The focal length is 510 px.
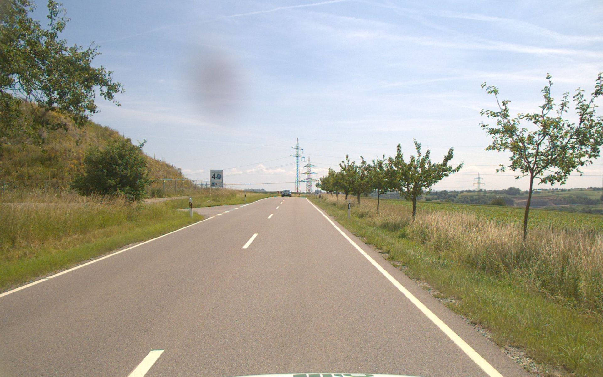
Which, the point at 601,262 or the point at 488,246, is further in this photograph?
the point at 488,246

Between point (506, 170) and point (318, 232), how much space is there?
22.4 ft

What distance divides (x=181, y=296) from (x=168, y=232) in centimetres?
1158

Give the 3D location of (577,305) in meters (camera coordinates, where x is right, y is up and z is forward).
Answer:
(3.84, -1.63, 7.20)

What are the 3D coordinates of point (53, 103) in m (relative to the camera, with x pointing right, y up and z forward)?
(-6.18, 1.90, 12.39)

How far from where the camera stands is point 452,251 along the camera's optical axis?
14.3 m

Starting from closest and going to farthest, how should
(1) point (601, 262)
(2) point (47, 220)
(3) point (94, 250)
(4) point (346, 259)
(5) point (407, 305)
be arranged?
(5) point (407, 305)
(1) point (601, 262)
(4) point (346, 259)
(3) point (94, 250)
(2) point (47, 220)

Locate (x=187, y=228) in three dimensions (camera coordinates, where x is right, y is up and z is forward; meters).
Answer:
(-4.56, -1.57, 19.36)

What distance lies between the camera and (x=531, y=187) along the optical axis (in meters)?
12.6

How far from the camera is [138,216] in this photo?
70.1 ft

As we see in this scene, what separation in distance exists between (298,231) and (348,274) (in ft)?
29.6

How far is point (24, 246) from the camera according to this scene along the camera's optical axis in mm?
12440

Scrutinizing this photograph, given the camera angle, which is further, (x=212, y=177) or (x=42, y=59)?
(x=212, y=177)

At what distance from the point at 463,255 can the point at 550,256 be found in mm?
3816

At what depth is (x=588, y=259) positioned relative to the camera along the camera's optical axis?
812 cm

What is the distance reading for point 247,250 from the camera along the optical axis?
12.4 metres

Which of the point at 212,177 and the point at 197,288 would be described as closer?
the point at 197,288

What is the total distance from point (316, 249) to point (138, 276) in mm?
5093

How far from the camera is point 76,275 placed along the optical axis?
9.19 metres

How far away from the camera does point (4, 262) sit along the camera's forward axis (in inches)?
427

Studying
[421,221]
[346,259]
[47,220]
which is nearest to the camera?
[346,259]

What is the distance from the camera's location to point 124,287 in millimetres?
7974

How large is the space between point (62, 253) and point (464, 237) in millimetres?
11241
